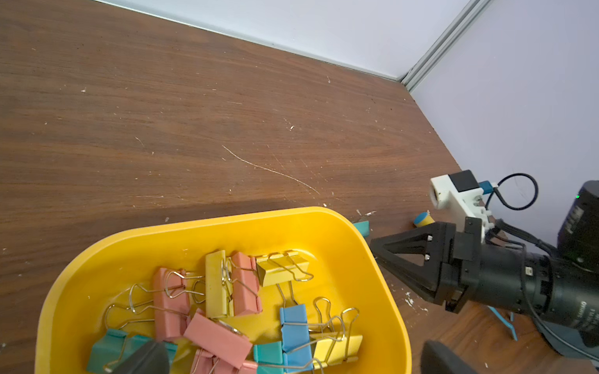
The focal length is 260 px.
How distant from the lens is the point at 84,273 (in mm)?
158

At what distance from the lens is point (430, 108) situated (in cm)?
70.0

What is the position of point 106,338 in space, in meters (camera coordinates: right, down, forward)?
(-0.137, 0.100, 0.178)

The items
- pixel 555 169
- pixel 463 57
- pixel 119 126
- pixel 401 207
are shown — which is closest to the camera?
pixel 119 126

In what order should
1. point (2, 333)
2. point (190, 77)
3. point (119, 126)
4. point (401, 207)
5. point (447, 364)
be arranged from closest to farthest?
point (447, 364) → point (2, 333) → point (119, 126) → point (190, 77) → point (401, 207)

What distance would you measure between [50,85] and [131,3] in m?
0.202

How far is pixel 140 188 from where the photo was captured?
0.844ft

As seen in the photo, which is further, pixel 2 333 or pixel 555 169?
pixel 555 169

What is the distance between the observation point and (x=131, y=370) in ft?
0.234

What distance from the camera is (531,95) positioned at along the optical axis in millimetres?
545

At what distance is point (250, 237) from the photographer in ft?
0.793

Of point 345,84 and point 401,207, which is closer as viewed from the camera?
point 401,207

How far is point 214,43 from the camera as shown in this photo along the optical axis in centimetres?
43.3

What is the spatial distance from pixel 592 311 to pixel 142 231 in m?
0.350

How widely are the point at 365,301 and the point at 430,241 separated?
0.091 meters

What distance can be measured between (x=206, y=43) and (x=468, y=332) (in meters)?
0.558

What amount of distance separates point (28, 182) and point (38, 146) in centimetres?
3.7

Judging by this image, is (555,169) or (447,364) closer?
(447,364)

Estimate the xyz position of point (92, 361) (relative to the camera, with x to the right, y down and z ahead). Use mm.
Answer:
(-137, 108, 165)

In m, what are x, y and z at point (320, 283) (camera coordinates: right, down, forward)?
(0.023, 0.101, 0.293)

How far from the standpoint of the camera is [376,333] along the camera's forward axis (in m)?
0.249

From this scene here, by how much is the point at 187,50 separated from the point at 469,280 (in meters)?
0.445

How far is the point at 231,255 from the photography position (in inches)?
9.77
